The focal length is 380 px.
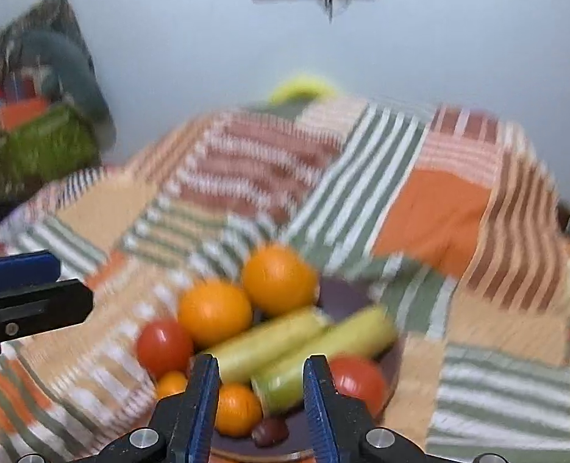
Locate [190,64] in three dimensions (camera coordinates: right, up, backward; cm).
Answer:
(-34.6, 64.8, -131.1)

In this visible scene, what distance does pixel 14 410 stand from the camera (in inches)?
9.03

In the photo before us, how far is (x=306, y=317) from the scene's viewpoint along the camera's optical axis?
0.940 feet

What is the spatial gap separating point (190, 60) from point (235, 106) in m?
0.254

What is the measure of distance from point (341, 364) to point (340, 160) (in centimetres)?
36.4

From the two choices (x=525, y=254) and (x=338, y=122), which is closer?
(x=525, y=254)

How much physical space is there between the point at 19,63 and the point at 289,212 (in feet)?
5.036

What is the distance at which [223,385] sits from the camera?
0.250 meters

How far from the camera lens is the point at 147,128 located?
4.976 feet

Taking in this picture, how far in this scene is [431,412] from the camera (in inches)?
8.95

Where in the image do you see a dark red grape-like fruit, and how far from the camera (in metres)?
[269,432], 0.218 metres

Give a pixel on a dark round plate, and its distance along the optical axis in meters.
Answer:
[350,297], 0.326 meters

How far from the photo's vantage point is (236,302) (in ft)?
0.975

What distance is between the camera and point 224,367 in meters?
0.255

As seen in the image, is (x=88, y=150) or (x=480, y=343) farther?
(x=88, y=150)

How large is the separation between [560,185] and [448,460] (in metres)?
1.506

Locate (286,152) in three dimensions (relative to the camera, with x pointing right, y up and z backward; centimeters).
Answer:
(0.2, 11.0, -51.5)

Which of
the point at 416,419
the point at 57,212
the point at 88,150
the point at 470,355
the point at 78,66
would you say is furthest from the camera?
the point at 88,150

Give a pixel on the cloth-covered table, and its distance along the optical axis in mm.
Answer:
(482,251), 371 mm

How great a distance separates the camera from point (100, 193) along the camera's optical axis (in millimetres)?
490
